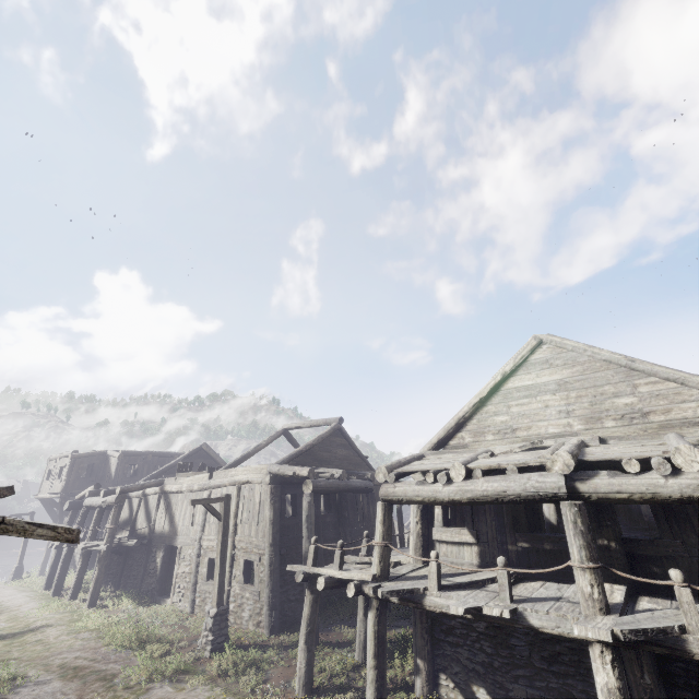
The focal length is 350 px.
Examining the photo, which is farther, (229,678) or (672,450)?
(229,678)

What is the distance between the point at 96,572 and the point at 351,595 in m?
15.8

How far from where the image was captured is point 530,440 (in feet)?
31.9

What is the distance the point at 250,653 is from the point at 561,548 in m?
9.70

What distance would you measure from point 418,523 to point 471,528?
153 cm

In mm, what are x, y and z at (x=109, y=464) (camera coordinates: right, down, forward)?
(-18810, 9041, 27422)

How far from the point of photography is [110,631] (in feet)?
43.7

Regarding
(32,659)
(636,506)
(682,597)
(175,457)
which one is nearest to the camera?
(682,597)

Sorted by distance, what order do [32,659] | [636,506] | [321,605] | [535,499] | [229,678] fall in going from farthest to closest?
[636,506], [321,605], [32,659], [229,678], [535,499]

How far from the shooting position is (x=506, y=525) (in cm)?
915

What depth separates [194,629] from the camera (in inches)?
526

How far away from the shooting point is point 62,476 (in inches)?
1029

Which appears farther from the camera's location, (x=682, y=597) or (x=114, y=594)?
(x=114, y=594)

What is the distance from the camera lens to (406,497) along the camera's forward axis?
892 centimetres

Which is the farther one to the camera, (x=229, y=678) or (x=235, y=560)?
(x=235, y=560)

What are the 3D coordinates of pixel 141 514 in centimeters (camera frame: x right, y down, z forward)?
(-1228, 976, 2062)

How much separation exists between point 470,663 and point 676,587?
18.2 ft

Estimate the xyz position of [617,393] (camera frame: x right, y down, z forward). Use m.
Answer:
(6.66, 1.10, 8.68)

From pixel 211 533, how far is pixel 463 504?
1327 centimetres

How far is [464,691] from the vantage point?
8531mm

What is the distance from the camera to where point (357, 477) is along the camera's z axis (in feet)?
55.1

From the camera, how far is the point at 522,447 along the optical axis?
9.02 meters

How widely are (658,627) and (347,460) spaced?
1564cm
